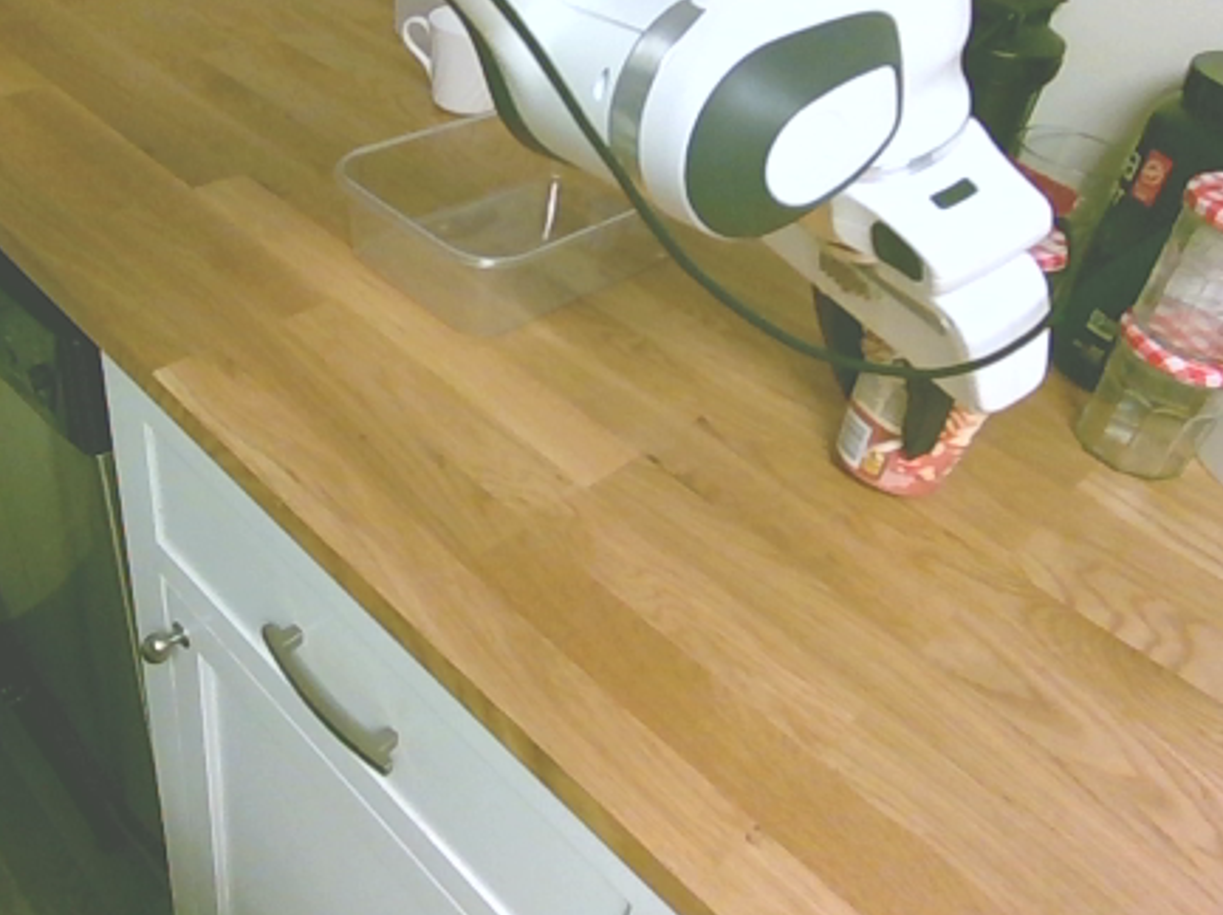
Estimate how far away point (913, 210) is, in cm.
48.9
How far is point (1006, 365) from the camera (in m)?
0.503
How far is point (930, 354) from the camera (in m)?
0.540
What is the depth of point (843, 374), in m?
0.669
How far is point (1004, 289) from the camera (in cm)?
48.8
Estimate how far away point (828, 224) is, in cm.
52.4
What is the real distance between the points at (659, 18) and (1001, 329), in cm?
20.8
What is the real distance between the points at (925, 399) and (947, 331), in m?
0.082
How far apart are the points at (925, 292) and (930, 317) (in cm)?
3.3
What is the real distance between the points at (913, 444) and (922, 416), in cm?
2.9
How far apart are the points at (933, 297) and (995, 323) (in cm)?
2.8
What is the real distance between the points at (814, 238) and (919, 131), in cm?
12.3
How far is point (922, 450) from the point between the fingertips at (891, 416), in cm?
3.5
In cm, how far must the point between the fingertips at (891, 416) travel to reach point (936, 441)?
3.5
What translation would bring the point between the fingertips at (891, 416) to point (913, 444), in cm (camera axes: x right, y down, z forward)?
-0.1, 1.4, -3.7
